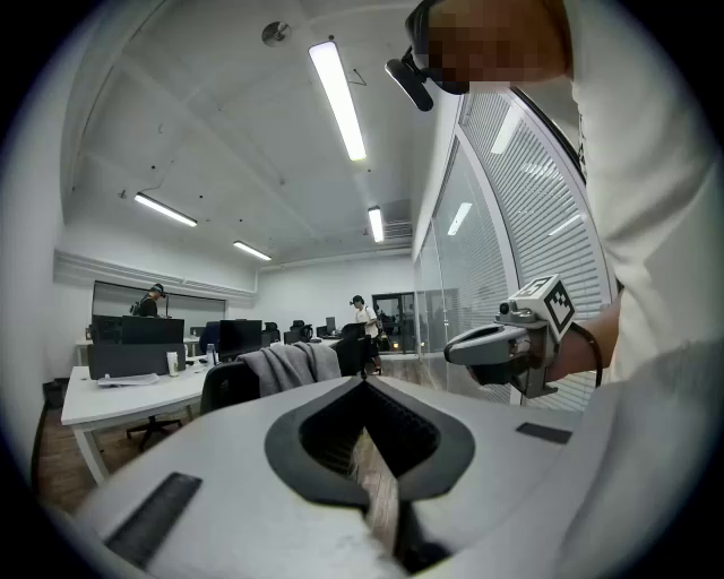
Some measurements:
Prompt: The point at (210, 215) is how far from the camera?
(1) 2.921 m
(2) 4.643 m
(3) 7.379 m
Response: (1) 2.921 m

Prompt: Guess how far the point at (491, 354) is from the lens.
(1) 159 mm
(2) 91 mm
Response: (1) 159 mm

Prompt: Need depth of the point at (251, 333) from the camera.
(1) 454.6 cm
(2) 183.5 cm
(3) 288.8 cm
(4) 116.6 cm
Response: (2) 183.5 cm

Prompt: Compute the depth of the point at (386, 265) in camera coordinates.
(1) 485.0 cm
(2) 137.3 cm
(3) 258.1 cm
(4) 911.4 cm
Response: (1) 485.0 cm

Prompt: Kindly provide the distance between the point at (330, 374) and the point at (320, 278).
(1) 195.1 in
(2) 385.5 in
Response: (1) 195.1 in

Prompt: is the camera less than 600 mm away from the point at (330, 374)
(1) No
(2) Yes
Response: (2) Yes

